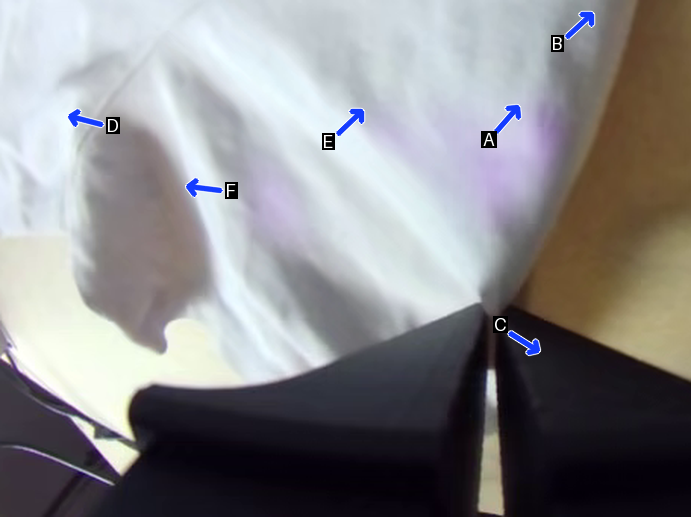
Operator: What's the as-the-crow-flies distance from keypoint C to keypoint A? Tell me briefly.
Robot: Estimated: 51 mm.
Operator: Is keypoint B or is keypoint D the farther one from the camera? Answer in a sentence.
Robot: Keypoint D is the farther one.
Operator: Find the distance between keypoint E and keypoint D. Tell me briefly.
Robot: Best guess: 128 mm.
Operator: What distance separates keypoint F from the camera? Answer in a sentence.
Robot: It's 161 mm away.
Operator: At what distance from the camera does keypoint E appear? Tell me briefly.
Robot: About 113 mm from the camera.
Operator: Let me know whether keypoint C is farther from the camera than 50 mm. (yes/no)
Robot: yes
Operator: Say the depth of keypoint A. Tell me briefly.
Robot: Depth: 97 mm.
